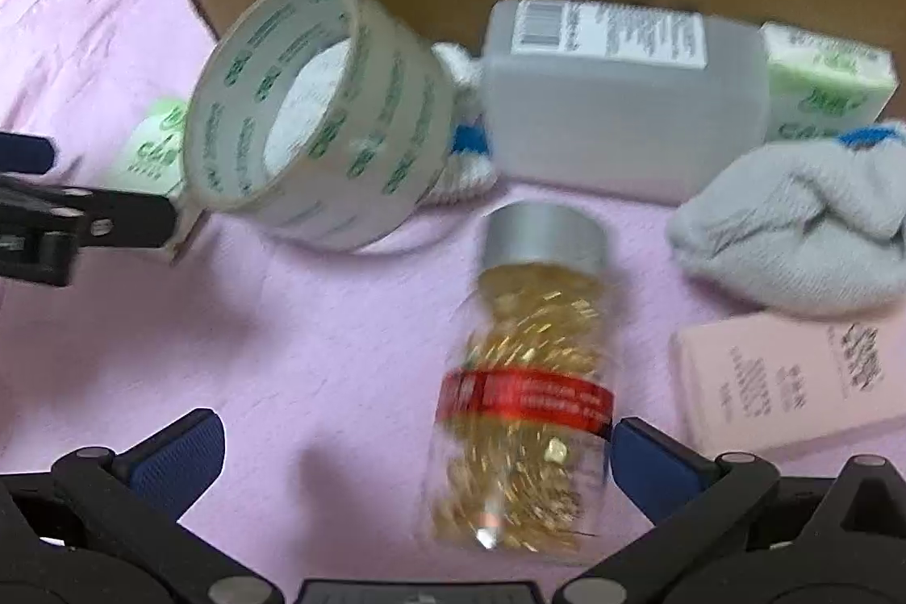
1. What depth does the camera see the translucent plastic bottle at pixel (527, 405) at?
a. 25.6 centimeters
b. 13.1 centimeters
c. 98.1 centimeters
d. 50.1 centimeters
b
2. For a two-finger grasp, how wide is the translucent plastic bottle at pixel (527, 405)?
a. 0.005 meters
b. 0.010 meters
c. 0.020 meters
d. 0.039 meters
d
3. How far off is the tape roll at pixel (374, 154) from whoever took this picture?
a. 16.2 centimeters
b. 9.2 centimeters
a
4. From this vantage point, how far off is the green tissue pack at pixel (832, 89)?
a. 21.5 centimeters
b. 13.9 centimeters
b
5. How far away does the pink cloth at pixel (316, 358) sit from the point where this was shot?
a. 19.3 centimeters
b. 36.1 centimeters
a
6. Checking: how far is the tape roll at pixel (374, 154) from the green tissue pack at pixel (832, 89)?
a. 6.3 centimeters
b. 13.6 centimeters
b
